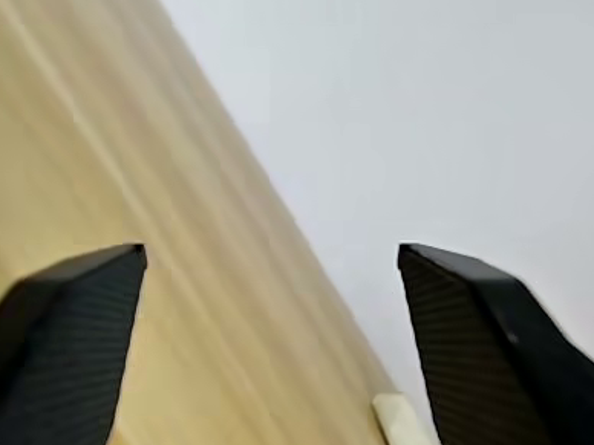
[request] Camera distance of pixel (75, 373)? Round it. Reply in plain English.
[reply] Around 3 inches.
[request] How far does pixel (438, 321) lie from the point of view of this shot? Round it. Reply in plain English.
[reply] Close to 3 inches.
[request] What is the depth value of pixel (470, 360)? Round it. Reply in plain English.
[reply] Roughly 3 inches from the viewpoint.
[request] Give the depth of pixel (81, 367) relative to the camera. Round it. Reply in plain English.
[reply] 3 inches or so.
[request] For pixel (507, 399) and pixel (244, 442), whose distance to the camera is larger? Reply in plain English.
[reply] Farther: pixel (244, 442)
